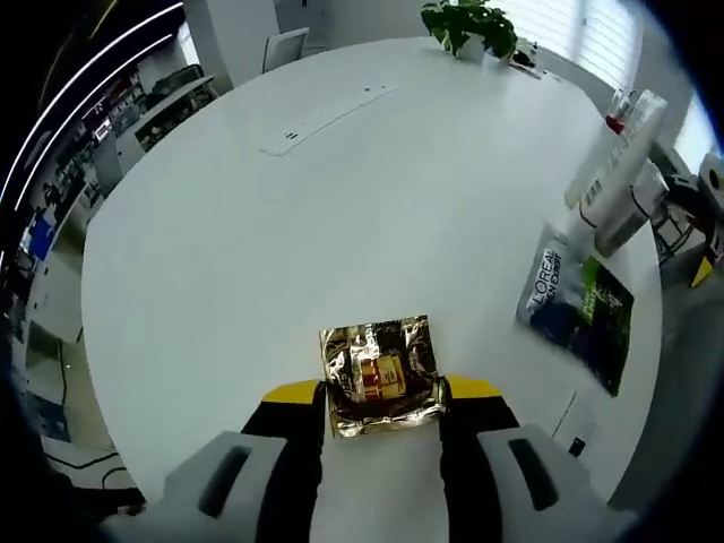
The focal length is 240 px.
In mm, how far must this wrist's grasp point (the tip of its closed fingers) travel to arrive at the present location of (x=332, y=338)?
23

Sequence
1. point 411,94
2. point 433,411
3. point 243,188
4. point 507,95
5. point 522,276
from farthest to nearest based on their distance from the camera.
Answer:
point 507,95, point 411,94, point 243,188, point 522,276, point 433,411

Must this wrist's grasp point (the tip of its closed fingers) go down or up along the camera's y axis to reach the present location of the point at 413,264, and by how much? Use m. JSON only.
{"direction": "up", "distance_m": 0.056}

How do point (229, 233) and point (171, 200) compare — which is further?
point (171, 200)

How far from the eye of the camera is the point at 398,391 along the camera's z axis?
114mm

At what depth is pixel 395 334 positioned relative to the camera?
0.129 m

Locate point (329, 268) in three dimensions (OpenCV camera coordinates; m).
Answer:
(-0.030, -0.002, 0.188)

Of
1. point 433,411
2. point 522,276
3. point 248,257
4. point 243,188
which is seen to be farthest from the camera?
point 243,188

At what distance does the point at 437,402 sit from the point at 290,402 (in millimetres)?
76

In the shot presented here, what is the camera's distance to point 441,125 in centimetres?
28.5

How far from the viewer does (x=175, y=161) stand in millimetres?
332

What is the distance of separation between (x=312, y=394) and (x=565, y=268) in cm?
22.6

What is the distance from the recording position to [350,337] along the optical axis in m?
0.131

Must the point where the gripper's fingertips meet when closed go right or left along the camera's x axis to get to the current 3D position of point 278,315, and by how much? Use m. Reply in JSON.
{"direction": "left", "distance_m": 0.065}

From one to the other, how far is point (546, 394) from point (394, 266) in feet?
0.532

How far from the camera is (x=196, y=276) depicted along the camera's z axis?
195mm

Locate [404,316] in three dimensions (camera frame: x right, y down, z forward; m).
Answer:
(0.026, 0.032, 0.166)

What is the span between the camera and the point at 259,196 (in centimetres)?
23.7

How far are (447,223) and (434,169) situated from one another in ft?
0.253

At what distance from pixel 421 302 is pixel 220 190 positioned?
0.899 ft

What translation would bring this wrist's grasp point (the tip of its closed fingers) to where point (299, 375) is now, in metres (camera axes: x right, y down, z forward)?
(-0.045, 0.022, 0.026)

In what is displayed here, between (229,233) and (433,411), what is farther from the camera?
(229,233)

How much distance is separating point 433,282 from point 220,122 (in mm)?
547

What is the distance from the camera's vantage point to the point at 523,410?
0.123 m

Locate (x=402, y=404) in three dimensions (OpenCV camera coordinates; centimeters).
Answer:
(1.8, 7.1, 11.2)

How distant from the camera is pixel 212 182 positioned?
26.6 centimetres

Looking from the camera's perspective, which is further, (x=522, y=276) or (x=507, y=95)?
(x=507, y=95)
